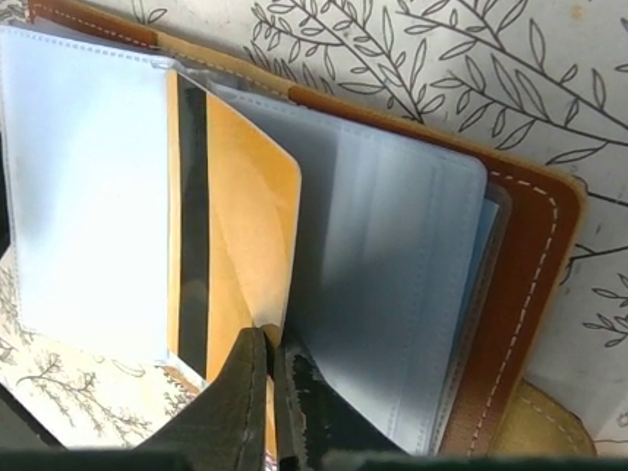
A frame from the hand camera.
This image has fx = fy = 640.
[INFO] the open card holder at (x=533, y=252) camera range (cm): 10.8
[INFO] depth at the gold card at (x=245, y=208) (cm): 13.7
[INFO] sensor-to-surface at (x=139, y=383) distance (cm): 21.8
[INFO] nearer the camera, the surface at (x=617, y=3) or the surface at (x=286, y=110): surface at (x=617, y=3)
[INFO] farther of the surface at (x=261, y=435) and the surface at (x=479, y=354): surface at (x=479, y=354)
[INFO] the surface at (x=119, y=187) depth estimate (cm): 16.2
